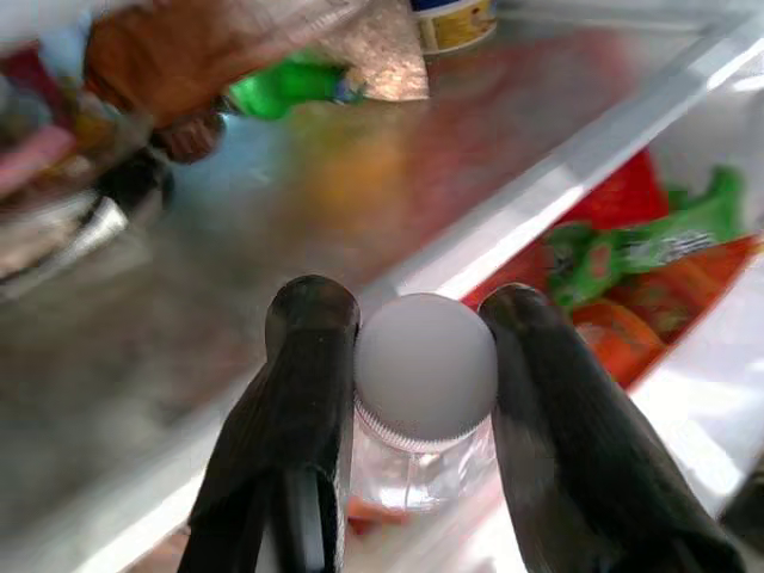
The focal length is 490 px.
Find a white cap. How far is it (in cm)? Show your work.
Position in the image: (425, 351)
Edge pixels: (426, 294), (426, 450)
Span in the image = 450 − 294 = 156 px
Real span ≈ 2.9 cm
Depth = focal length × real span ÷ span in the image = 490 × 2.9 ÷ 156 = 9.1 cm
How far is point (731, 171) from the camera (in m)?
0.348
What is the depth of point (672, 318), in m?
0.398
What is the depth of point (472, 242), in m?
0.229
